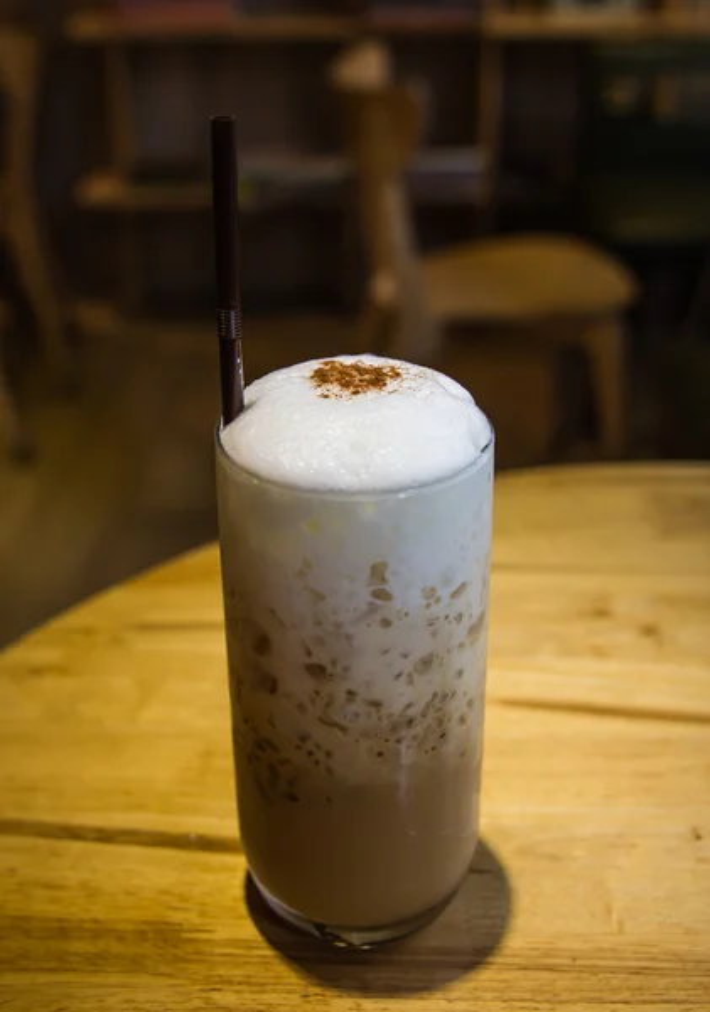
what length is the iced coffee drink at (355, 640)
6.4 in
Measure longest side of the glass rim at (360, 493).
2.7 in
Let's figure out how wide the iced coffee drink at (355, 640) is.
2.8 in
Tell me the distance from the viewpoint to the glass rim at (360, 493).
19.9 in
